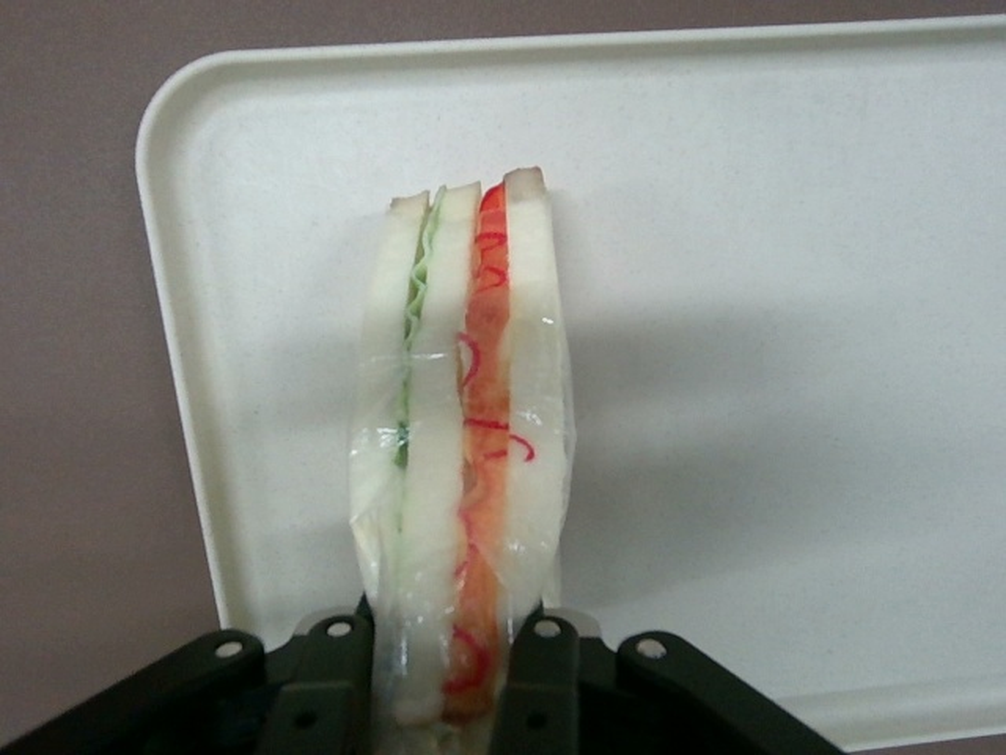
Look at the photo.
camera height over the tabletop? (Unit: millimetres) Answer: about 209 mm
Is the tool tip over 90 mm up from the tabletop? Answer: no
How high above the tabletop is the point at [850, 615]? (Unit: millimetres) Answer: about 0 mm
